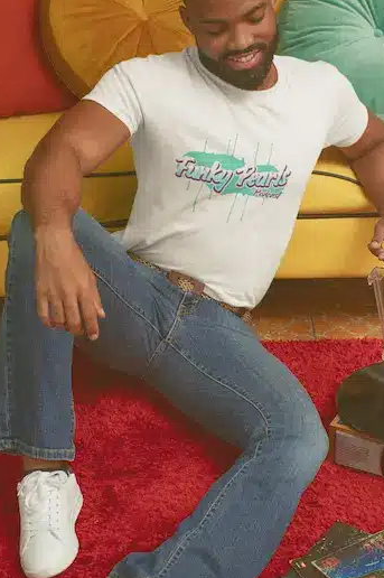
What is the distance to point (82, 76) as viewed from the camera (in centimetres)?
223

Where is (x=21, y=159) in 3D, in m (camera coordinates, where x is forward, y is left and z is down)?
(2.02, 0.37, -0.28)

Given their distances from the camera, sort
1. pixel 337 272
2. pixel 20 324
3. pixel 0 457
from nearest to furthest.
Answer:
1. pixel 20 324
2. pixel 0 457
3. pixel 337 272

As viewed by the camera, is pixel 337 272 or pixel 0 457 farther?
pixel 337 272

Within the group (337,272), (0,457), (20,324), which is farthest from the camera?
(337,272)

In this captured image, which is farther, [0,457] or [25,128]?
[25,128]

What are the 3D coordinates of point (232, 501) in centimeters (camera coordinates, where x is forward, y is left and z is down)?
(142, -6, 33)

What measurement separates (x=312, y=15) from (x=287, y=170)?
0.80m

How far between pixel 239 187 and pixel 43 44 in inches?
35.8

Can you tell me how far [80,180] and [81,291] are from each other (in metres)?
0.23

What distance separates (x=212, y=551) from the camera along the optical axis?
53.6 inches

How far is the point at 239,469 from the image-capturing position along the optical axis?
147 centimetres

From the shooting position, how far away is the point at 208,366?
1601mm

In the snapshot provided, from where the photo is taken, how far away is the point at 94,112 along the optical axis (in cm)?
161

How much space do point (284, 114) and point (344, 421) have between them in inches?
22.7

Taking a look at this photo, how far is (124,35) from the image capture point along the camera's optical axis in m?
2.23

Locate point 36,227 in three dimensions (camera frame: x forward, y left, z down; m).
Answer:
(1.47, 0.25, -0.10)

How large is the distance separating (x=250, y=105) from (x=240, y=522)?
741mm

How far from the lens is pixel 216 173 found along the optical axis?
1.65 m

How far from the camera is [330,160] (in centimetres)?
203

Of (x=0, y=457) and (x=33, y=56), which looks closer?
(x=0, y=457)

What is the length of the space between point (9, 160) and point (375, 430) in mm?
980

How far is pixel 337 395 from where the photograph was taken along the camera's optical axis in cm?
172
